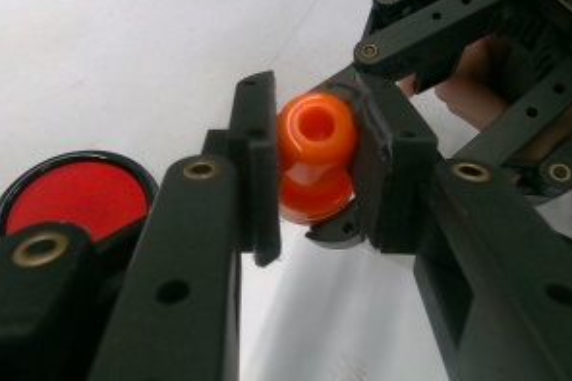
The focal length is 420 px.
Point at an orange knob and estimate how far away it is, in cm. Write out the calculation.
Pixel: (315, 128)
Edges: (317, 93), (317, 219)
Size in pixels = 219 − 93 = 126 px
Actual size ≈ 3.1 cm
Distance from the camera = focal length × actual size ÷ size in pixels = 420 × 3.1 ÷ 126 = 10.3 cm
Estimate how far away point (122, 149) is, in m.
0.214
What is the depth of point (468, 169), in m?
0.074
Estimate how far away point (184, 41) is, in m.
0.273
